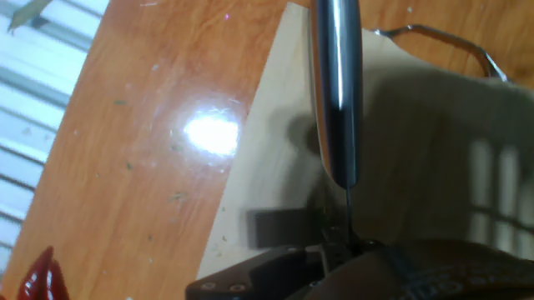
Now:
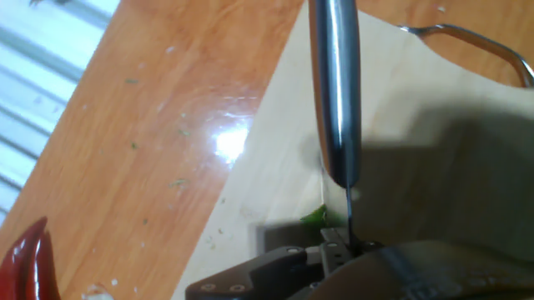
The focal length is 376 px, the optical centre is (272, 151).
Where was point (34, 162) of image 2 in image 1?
[32, 193]
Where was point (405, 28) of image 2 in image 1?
[378, 32]
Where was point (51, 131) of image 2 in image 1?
[45, 160]
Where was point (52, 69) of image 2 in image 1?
[37, 97]
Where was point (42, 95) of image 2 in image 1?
[32, 125]
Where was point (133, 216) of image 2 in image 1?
[136, 233]
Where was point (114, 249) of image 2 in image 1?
[122, 267]
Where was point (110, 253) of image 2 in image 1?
[118, 271]
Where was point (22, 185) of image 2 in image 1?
[23, 218]
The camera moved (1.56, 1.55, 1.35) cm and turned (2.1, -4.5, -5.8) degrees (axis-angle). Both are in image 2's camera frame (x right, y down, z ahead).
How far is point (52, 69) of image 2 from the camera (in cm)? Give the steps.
Same point in image 1: (37, 97)
Lens distortion: small
Without the rotation = (37, 97) rotated by (-2.1, 4.5, 5.8) degrees = (83, 92)
Parallax in x = 83 − 52 = 31 px
Pixels from centre = 83 − 272 = -189 px
Depth = (focal length × move right − pixels from centre × move ahead) ÷ parallax = (376 × 1.56 − (-189) × 1.35) ÷ 31 = (586.56 − (-255.15)) ÷ 31 = 841.71 ÷ 31 = 27.2 cm
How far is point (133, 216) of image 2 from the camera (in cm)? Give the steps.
Same point in image 1: (136, 233)
Lens distortion: small
Without the rotation = (136, 233) rotated by (-2.1, 4.5, 5.8) degrees = (160, 233)
Parallax in x = 160 − 133 = 27 px
Pixels from centre = 160 − 272 = -112 px
Depth = (focal length × move right − pixels from centre × move ahead) ÷ parallax = (376 × 1.56 − (-112) × 1.35) ÷ 27 = (586.56 − (-151.2)) ÷ 27 = 737.76 ÷ 27 = 27.3 cm
